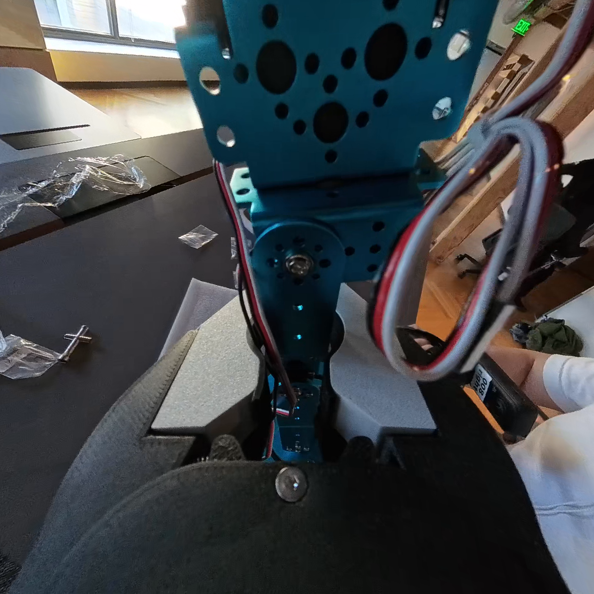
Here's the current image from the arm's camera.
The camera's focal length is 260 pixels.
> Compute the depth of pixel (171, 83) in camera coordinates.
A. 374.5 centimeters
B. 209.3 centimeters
A
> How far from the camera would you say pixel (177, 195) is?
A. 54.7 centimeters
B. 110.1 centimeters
A
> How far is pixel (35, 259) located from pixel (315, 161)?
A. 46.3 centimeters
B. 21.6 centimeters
A
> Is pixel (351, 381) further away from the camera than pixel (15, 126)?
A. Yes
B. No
B
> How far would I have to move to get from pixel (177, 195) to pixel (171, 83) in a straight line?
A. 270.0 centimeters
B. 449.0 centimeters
B
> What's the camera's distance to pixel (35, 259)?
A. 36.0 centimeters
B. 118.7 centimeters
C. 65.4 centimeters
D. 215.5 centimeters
A
